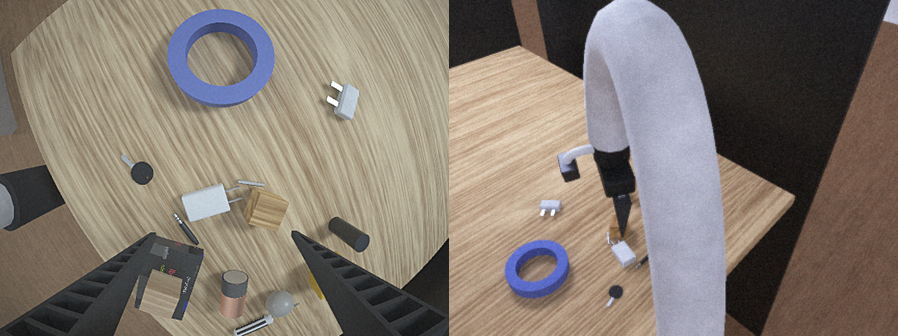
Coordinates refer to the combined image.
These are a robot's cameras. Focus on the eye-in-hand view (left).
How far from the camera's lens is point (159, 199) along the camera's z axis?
24.5 cm

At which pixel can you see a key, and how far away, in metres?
(139, 171), 0.235 metres

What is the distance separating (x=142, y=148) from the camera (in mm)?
236

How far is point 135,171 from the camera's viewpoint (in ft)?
0.771

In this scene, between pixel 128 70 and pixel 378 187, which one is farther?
pixel 378 187

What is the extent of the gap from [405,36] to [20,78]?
0.632 m

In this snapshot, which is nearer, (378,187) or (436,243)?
(378,187)

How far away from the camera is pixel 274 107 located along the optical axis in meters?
0.242

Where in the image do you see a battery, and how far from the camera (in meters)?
(233, 294), 0.233 meters

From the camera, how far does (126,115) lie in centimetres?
22.9

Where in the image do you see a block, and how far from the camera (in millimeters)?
(264,209), 220 millimeters

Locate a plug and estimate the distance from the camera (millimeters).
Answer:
(206, 202), 232 millimeters

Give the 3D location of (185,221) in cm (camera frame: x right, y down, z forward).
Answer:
(-4.6, 6.3, 25.1)

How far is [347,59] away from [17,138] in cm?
177.7

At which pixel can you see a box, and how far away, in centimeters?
[174,265], 23.4 centimeters

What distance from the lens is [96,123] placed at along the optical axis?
22.7 centimetres

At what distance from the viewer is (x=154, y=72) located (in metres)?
0.226

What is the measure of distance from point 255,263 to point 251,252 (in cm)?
1.7

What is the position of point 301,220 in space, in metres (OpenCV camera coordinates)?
(0.099, 0.067, 0.263)

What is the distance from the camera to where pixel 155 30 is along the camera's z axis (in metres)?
0.218

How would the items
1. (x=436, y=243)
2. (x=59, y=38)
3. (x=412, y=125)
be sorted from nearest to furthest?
(x=59, y=38)
(x=412, y=125)
(x=436, y=243)

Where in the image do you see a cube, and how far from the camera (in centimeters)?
[161, 295], 19.8 centimeters

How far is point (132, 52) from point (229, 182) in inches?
7.66
